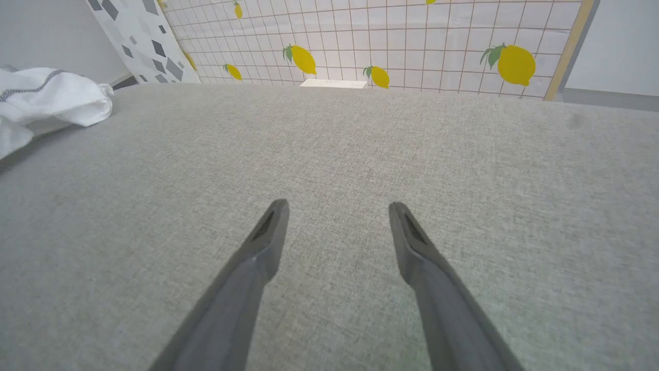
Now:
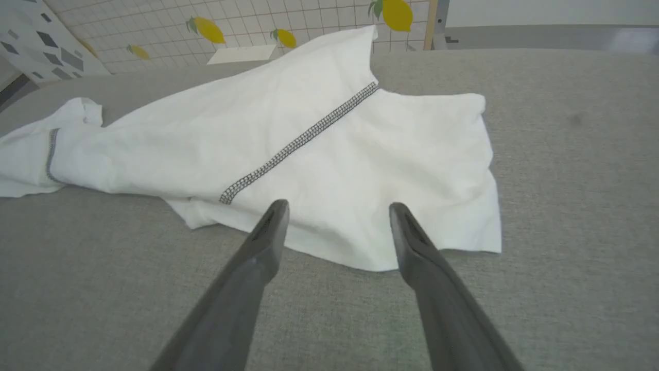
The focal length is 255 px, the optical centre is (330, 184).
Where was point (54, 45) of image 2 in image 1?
[163, 54]
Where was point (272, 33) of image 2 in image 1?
[365, 69]
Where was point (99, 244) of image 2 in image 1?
[121, 323]
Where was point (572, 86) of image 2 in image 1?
out of view
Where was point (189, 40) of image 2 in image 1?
[281, 66]
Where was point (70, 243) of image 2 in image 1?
[86, 304]
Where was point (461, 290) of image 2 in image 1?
on the gripper
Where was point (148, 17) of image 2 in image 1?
[249, 41]
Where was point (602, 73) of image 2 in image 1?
out of view
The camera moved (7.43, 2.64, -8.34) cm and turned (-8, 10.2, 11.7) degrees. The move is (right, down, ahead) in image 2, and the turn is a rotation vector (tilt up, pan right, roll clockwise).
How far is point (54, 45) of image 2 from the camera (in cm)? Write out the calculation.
Same point in image 1: (163, 54)
Lens distortion: too large to triangulate
Estimated depth ≈ 94.8 cm
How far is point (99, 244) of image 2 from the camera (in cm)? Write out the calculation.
Same point in image 1: (121, 323)
Lens distortion: too large to triangulate
Estimated depth ≈ 19.5 cm
